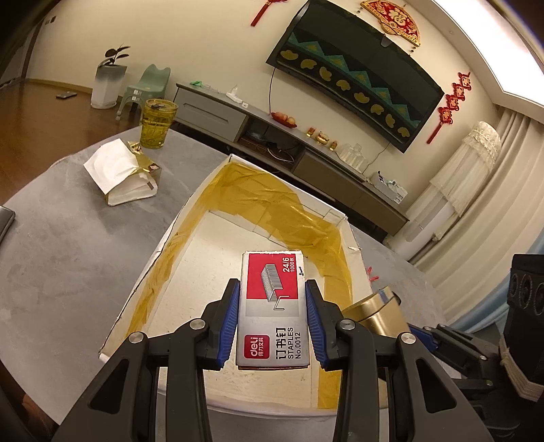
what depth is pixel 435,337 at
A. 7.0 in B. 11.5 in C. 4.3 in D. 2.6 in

C

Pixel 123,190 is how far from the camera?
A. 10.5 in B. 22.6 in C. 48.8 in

A

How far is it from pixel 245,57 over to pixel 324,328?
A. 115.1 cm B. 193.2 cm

B

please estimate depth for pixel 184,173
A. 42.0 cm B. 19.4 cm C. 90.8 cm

A

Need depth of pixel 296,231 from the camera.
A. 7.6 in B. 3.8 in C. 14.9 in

C

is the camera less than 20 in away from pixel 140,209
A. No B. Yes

B

